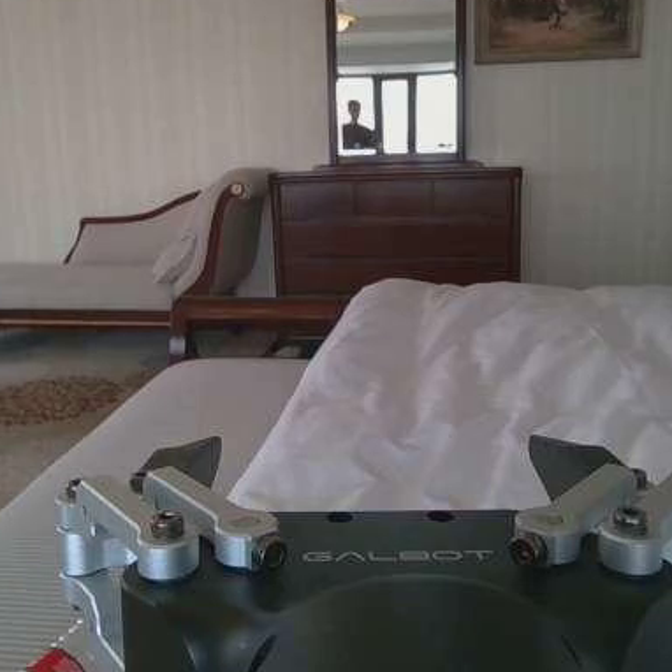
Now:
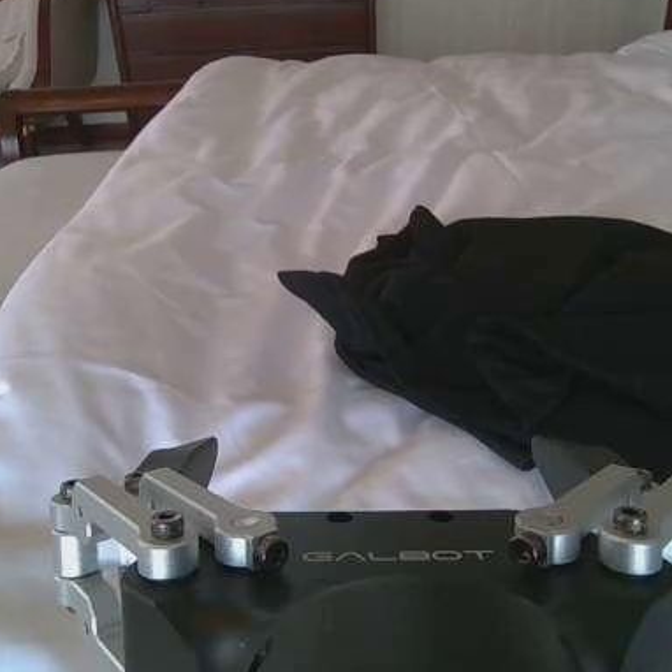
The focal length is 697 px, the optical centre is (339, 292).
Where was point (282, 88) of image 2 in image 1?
[439, 320]
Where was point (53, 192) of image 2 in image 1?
[213, 401]
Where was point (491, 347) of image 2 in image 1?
out of view
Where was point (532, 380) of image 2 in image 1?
out of view
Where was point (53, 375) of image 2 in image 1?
out of view
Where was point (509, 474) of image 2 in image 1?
out of view
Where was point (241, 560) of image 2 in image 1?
moved
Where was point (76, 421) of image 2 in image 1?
out of view
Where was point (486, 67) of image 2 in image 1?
[646, 308]
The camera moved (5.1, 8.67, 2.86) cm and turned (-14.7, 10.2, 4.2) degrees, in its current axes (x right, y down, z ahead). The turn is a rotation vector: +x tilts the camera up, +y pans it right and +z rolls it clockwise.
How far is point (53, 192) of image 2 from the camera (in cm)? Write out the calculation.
Match in image 1: (213, 401)
Lens distortion: small
Corrected for the turn = (213, 401) rotated by (14.7, -10.2, -4.2) degrees = (83, 236)
Shift in y = 236 − 192 = 44 px
Pixels from centre = 236 − 292 = -56 px
Depth = (focal length × move down − pixels from centre × move ahead) / shift = (697 × 8.67 − (-56) × 2.86) / 44 = (6042.99 − (-160.16)) / 44 = 6203.15 / 44 = 141.0 cm
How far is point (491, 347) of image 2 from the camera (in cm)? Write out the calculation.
Match in image 1: out of view, so can't triangulate
Depth by eye ≈ 41.8 cm
